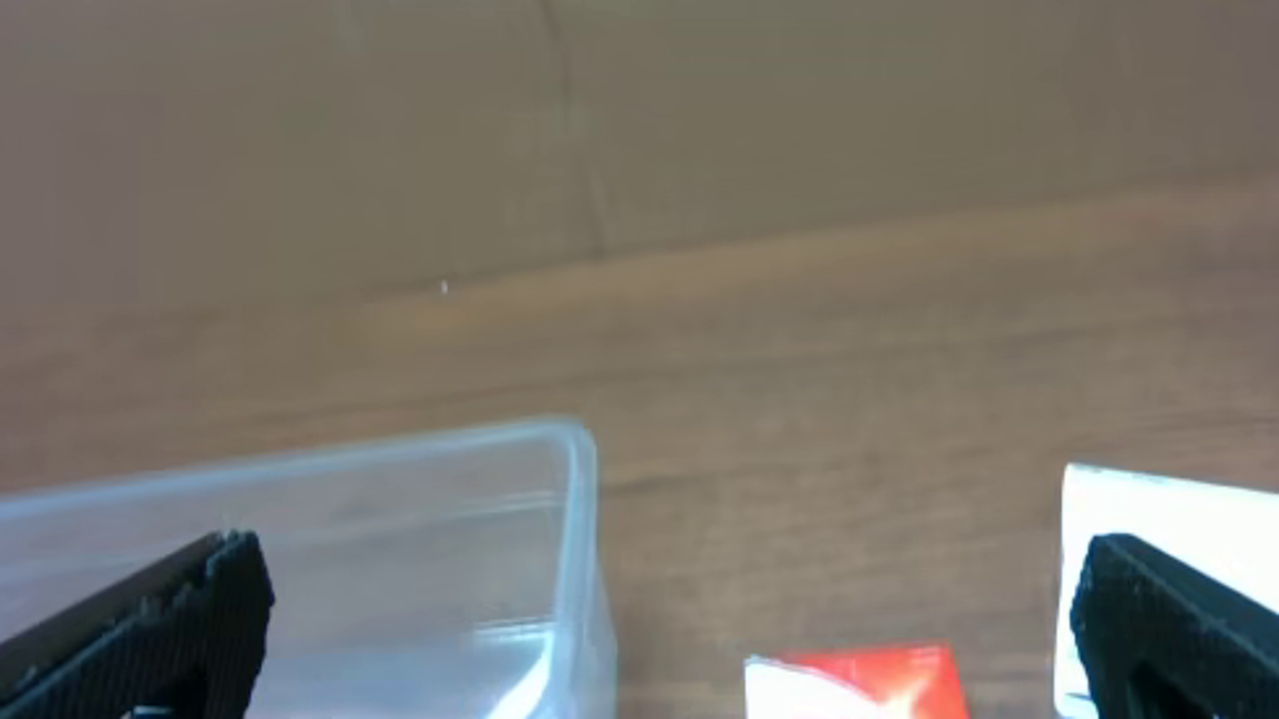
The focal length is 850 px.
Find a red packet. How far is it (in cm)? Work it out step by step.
Pixel: (872, 694)
Edges: (746, 694), (961, 694)
Size in pixels = 961 - 746 = 215 px
Actual size ≈ 6.8 cm
Depth = focal length · actual size / size in pixels = 850 · 6.8 / 215 = 26.9 cm
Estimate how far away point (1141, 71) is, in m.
0.565
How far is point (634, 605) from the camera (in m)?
0.359
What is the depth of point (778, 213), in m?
0.629
